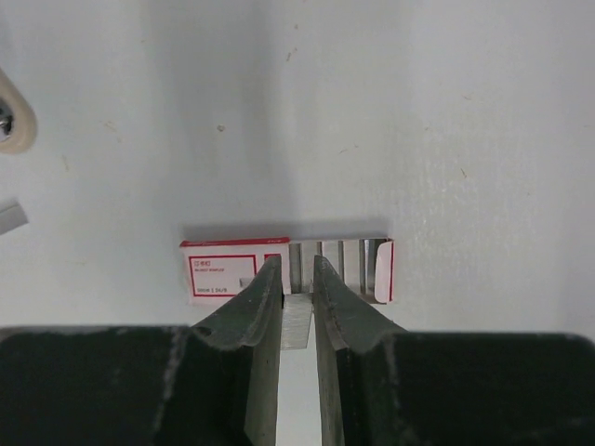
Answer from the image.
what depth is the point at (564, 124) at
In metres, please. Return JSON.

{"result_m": 0.195}

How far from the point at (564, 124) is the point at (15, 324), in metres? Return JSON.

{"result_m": 0.374}

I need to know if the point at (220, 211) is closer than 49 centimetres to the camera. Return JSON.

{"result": true}

